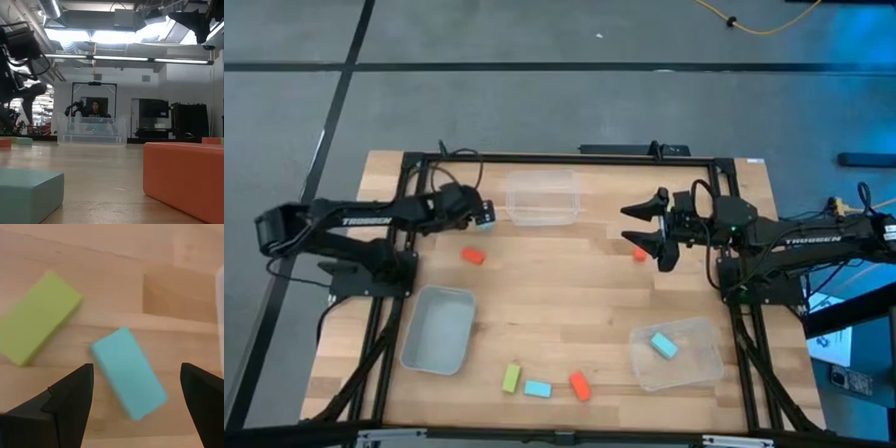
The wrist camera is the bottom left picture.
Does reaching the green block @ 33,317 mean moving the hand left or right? Left.
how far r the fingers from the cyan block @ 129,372 3.1 cm.
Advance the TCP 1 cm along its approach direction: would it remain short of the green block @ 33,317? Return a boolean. True
